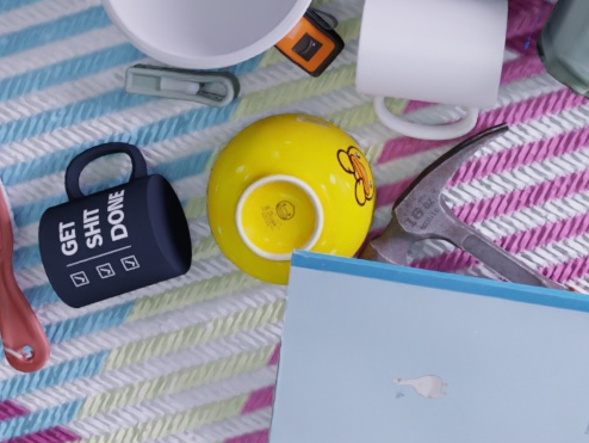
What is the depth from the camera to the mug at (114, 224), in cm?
74.5
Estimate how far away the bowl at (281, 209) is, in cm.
73.5
